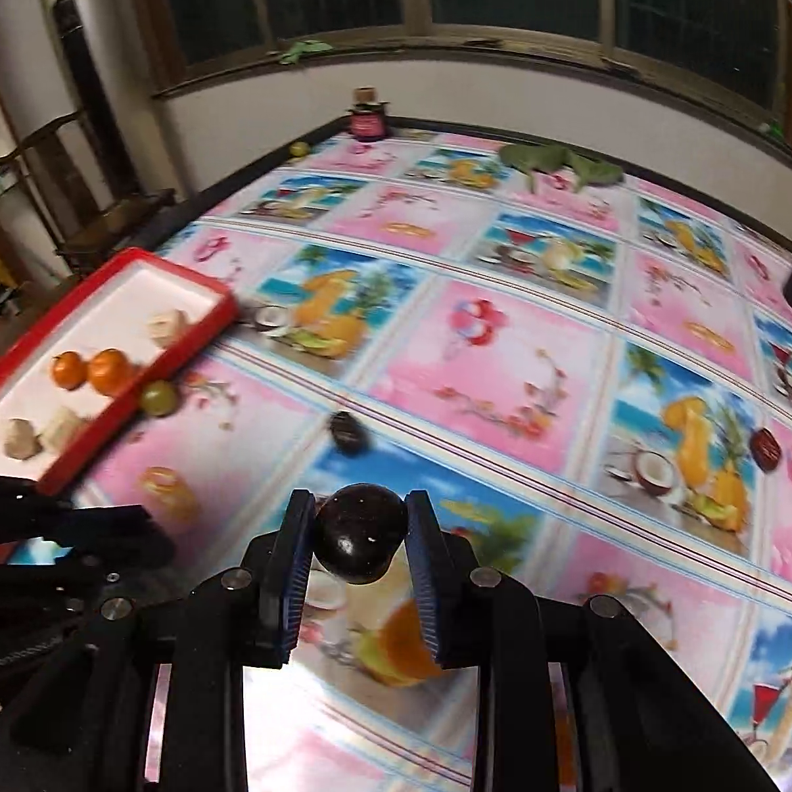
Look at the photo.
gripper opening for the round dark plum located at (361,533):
2.6 cm
